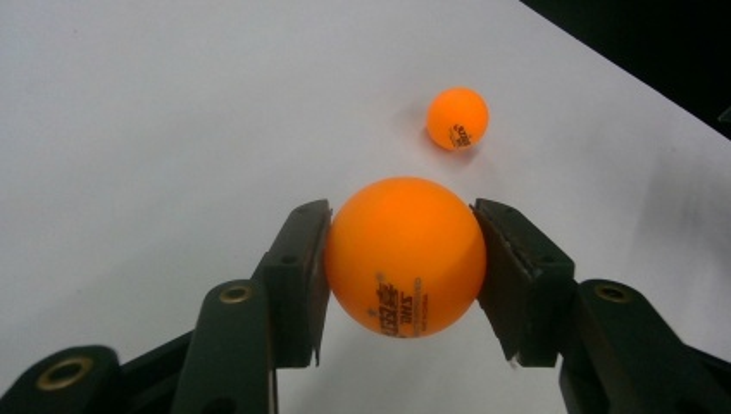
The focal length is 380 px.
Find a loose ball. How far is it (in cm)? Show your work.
Position in the image: (459, 119)
Opposite edges: (457, 87), (457, 150)
Size in the image = 150 − 87 = 63 px
Actual size ≈ 4.0 cm
Depth = focal length × actual size / size in the image = 380 × 4.0 / 63 = 24.1 cm
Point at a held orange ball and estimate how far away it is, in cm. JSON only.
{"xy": [406, 256], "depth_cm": 6.8}
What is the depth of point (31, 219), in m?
0.162
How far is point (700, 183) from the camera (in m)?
0.323
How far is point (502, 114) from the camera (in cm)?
29.7
